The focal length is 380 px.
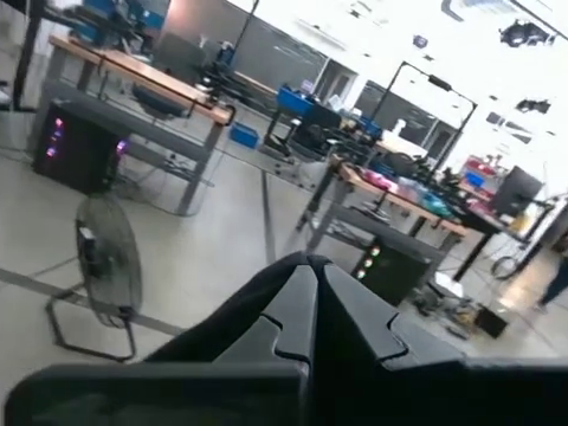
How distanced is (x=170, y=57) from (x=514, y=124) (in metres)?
4.174

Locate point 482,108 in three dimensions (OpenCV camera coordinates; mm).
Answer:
(2477, -1308, 4763)

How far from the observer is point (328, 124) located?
4.294 m

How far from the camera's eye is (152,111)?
10.269 ft

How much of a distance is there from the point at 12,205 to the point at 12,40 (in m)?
2.555

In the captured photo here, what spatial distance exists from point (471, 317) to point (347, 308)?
4.682 m

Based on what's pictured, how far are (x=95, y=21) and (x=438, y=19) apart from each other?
370.1 cm

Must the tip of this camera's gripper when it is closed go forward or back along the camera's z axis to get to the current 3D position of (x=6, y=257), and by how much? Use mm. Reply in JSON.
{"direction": "forward", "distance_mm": 1788}

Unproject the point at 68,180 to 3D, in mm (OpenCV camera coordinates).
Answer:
(-1589, -239, 2802)

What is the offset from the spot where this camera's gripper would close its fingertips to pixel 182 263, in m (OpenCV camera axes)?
(-0.709, 0.329, 2.537)

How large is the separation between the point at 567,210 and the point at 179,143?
5036mm

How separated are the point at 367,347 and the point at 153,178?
355.9 cm

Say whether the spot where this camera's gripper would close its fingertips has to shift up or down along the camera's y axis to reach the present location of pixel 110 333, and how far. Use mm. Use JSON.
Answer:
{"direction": "down", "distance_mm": 551}

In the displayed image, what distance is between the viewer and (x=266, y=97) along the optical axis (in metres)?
4.256

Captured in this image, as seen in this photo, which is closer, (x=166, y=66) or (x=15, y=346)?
(x=15, y=346)

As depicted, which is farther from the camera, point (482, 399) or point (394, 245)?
point (394, 245)

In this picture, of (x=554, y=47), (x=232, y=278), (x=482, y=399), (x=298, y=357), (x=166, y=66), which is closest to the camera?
(x=482, y=399)

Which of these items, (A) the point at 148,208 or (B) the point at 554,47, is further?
(B) the point at 554,47

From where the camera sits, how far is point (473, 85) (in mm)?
4691

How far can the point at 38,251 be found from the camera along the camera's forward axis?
204.8cm

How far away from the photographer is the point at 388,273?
3.732 m

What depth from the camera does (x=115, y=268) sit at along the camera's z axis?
158.0 centimetres

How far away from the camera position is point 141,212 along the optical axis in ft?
9.712

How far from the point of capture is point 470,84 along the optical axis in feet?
15.378

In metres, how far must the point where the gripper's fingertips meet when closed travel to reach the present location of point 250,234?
3.517

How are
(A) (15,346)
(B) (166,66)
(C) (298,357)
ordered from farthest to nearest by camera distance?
1. (B) (166,66)
2. (A) (15,346)
3. (C) (298,357)

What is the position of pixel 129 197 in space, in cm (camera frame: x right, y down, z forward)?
(-125.3, -12.9, 310.3)
